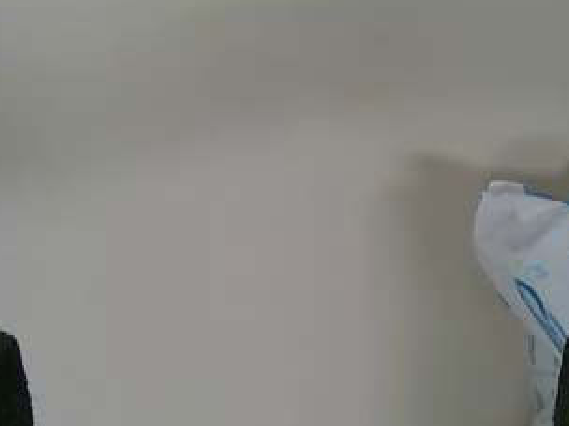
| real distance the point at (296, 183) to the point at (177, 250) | 51 mm |
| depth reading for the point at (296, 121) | 280 mm |
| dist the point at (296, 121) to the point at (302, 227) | 41 mm |
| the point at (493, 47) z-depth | 295 mm |
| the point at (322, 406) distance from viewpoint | 265 mm |
